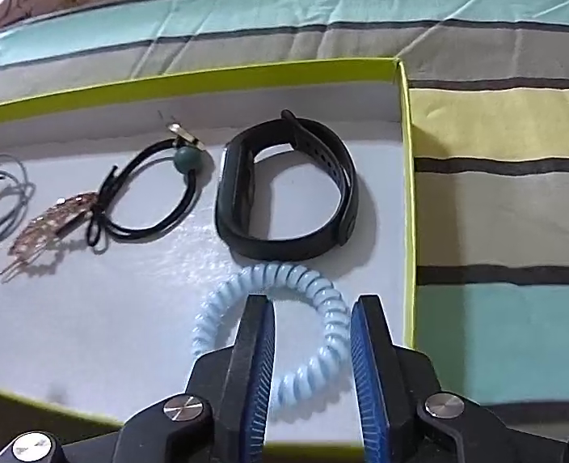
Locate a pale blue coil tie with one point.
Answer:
(305,340)

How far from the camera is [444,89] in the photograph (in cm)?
22.2

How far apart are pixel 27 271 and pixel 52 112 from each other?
0.092 metres

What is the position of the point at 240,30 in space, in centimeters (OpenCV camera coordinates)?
(-2.8, -12.2, 28.6)

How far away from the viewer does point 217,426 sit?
0.079 meters

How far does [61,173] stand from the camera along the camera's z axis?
24.5cm

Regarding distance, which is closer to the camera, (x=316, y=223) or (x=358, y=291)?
(x=358, y=291)

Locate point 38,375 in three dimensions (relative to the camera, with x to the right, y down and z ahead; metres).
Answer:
(-0.100, 0.060, 0.180)

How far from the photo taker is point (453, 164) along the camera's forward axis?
0.197 m

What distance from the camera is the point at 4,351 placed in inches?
7.45

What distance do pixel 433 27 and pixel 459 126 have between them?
3.07 inches

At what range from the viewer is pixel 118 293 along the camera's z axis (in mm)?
194

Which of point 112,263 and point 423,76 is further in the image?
point 423,76

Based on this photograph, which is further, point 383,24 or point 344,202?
point 383,24

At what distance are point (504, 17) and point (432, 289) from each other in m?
0.174

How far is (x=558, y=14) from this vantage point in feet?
0.769

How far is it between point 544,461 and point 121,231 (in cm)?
18.3

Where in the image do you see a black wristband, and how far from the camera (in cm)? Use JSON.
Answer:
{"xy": [288, 194], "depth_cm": 20.4}

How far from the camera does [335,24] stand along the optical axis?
0.267 m
